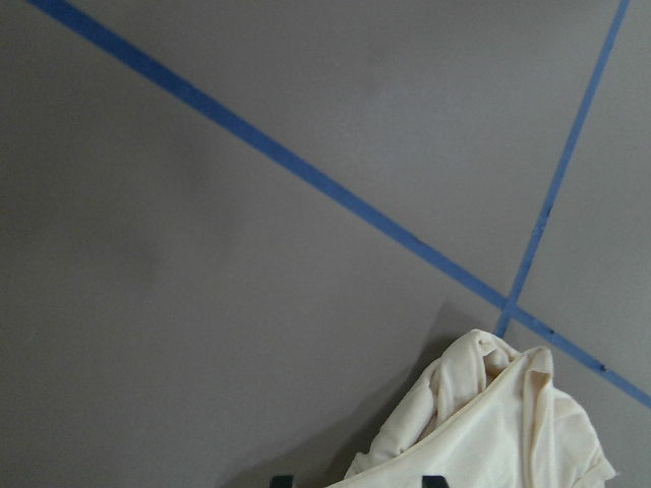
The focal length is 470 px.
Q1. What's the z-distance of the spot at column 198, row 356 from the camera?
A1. Estimated at 0.242 m.

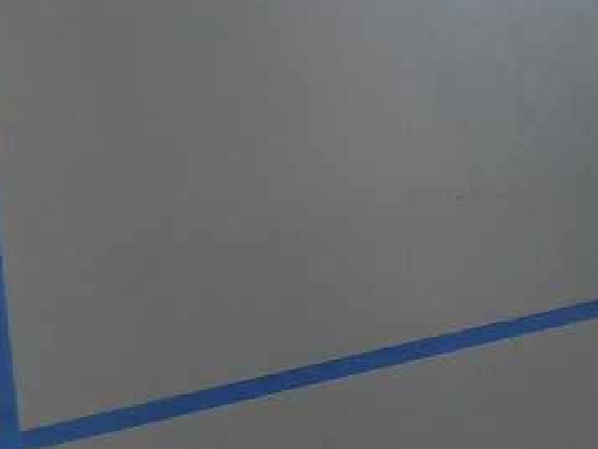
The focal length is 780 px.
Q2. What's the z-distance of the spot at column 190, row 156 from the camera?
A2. Estimated at 0.442 m.

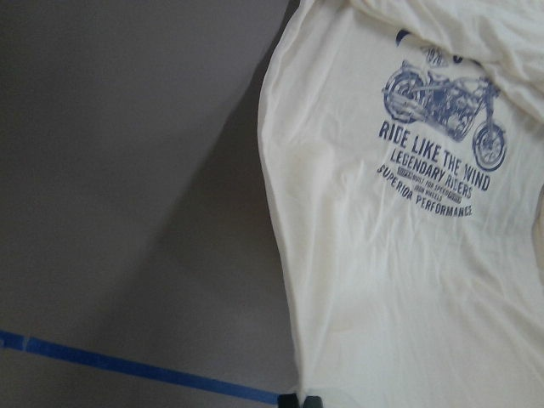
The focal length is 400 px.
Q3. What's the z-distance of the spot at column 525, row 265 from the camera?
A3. Estimated at 0.469 m.

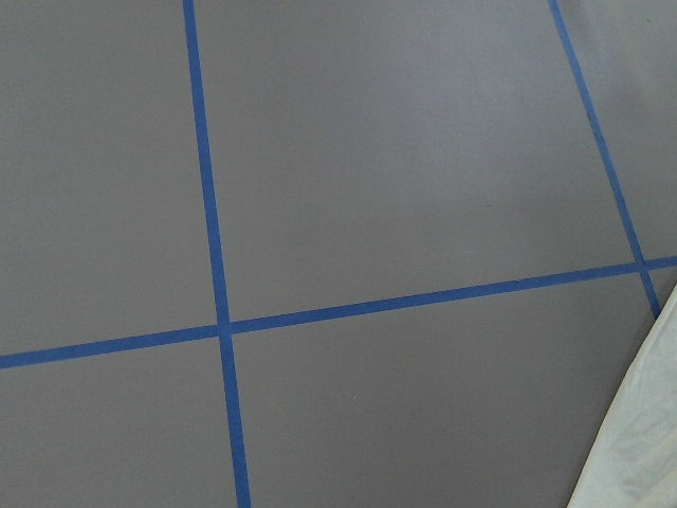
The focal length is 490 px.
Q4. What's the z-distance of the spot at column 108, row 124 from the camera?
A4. Estimated at 0.438 m.

